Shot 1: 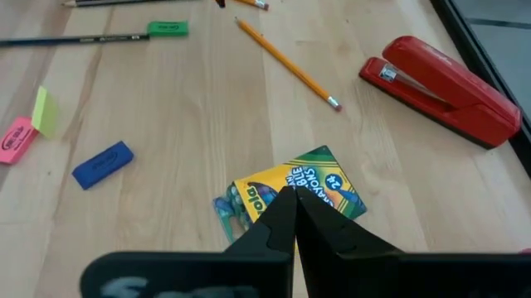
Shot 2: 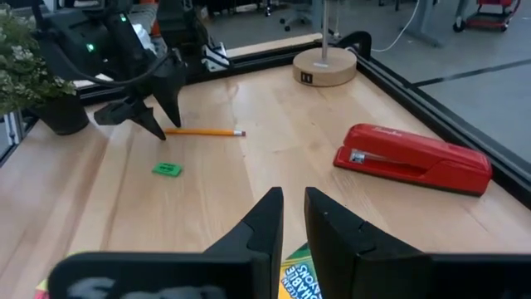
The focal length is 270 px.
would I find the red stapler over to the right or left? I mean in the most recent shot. Right.
